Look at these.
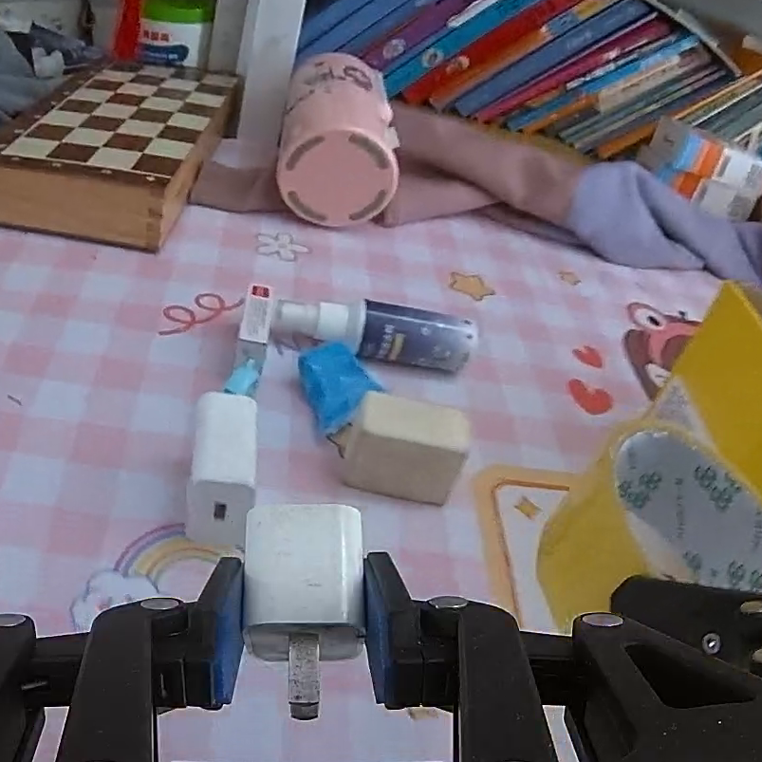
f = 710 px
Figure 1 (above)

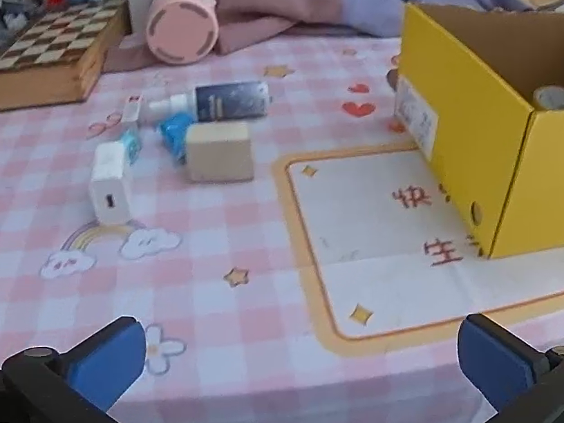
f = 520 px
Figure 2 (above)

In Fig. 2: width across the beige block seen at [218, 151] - 6 cm
